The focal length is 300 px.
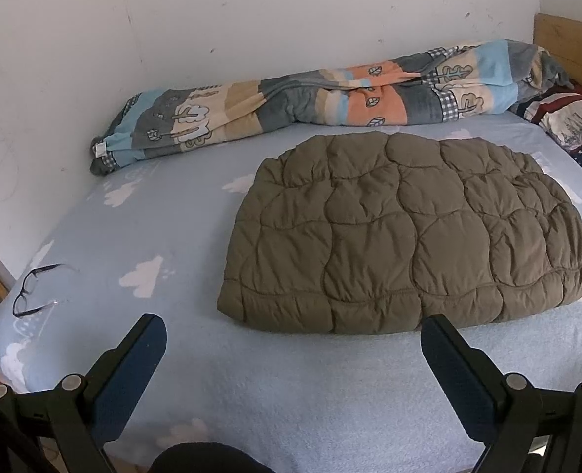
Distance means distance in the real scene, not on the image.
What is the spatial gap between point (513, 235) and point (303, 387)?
30.9 cm

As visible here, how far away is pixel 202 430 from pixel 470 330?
339 millimetres

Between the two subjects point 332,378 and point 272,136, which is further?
point 272,136

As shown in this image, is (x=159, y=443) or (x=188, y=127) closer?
(x=159, y=443)

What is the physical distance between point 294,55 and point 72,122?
92.3 cm

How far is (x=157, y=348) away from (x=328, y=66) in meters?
1.34

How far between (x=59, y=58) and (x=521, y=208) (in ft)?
4.08

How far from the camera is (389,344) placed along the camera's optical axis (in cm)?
33.0

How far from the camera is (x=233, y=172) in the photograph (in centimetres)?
72.8

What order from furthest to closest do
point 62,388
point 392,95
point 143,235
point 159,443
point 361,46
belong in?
point 361,46 → point 392,95 → point 143,235 → point 159,443 → point 62,388

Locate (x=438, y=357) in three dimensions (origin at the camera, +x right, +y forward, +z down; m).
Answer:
(0.049, 0.088, 0.041)

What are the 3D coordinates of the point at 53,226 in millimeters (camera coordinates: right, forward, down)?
(-711, 706, -24)

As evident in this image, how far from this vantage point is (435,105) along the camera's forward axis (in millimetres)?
760

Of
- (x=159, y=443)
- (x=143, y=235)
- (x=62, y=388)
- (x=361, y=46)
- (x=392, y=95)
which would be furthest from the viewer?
(x=361, y=46)

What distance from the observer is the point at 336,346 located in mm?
343

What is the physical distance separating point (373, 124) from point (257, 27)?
72.6cm

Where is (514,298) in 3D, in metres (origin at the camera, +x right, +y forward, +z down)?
(0.252, 0.273, 0.072)

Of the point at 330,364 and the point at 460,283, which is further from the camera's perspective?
the point at 330,364

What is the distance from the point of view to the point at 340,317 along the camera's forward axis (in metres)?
0.31

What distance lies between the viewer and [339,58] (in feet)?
3.73

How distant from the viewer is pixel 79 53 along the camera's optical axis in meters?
0.74

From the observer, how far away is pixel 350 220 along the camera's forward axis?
0.36m

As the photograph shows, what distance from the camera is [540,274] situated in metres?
0.27
